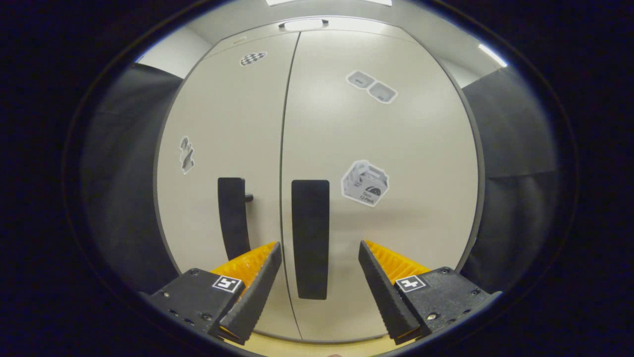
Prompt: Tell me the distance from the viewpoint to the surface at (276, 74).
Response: That's 6.3 inches.

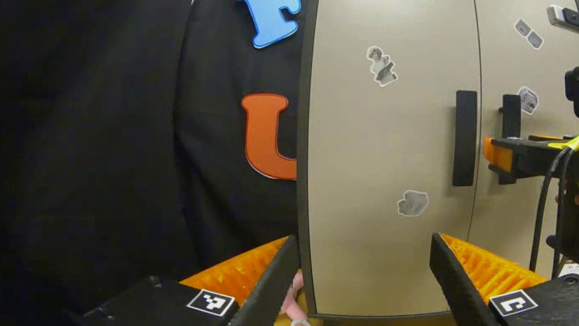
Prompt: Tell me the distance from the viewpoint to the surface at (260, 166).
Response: That's 31.2 inches.

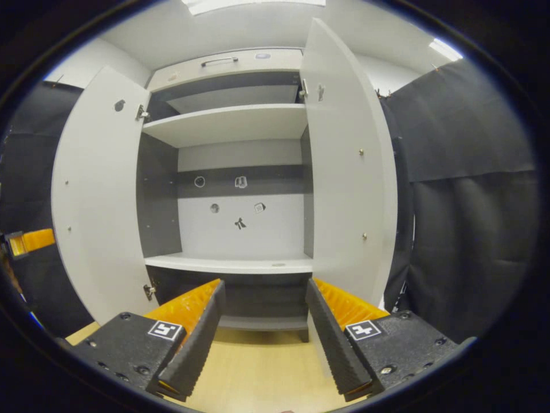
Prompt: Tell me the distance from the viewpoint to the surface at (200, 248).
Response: That's 28.2 inches.

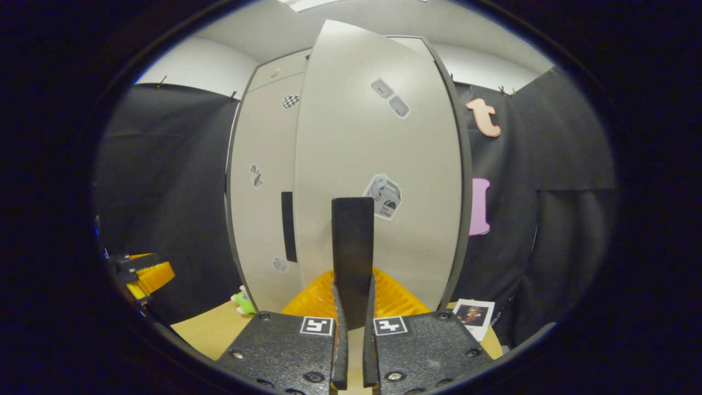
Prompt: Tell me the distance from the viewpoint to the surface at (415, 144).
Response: That's 8.3 inches.

